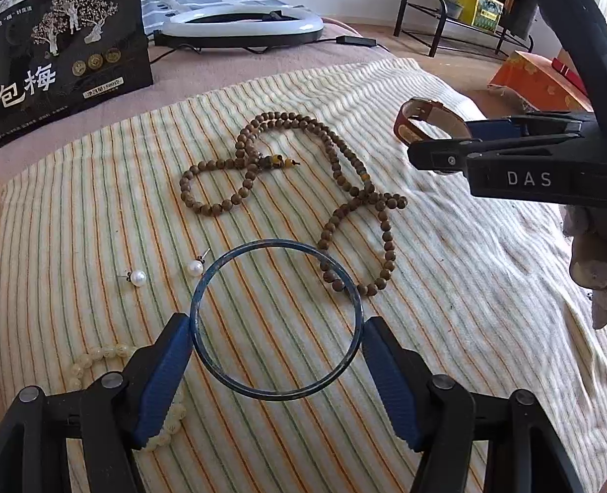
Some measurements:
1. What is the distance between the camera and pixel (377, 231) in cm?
18.9 cm.
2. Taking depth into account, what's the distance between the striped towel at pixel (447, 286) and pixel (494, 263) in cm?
5.2 cm.
